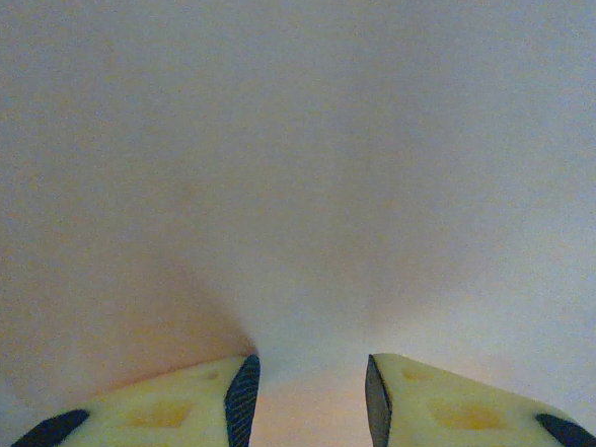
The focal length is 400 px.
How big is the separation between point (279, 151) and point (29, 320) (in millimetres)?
52

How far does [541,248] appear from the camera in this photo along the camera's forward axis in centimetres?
10.7

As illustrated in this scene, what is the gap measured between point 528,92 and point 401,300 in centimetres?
5.4

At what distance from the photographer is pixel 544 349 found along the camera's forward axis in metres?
0.133

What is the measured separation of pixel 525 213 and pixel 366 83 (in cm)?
5.8

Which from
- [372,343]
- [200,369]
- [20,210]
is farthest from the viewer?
[372,343]

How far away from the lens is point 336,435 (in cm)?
11.4

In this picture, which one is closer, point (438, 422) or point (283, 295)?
point (438, 422)

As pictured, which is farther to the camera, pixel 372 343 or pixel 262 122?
pixel 372 343

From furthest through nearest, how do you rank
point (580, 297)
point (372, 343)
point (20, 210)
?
point (580, 297), point (372, 343), point (20, 210)

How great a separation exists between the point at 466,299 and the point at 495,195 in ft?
0.101

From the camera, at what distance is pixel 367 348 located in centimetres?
10.2

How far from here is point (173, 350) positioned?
0.082 m

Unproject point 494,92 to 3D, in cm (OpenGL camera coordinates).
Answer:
(3.9, 2.6, -7.9)

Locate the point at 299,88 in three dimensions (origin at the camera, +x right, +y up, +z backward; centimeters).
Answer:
(0.0, 2.2, -6.5)

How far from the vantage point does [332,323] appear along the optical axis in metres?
0.093

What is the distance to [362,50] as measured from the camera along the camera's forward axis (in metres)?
0.066

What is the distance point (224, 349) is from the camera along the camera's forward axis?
8.6 centimetres

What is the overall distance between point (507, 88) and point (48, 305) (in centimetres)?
9.5

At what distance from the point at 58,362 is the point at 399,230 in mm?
72

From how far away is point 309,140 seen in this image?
0.070 m

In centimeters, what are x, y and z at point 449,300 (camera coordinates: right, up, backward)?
(4.0, -2.0, -10.4)

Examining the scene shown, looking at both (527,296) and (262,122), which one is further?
(527,296)
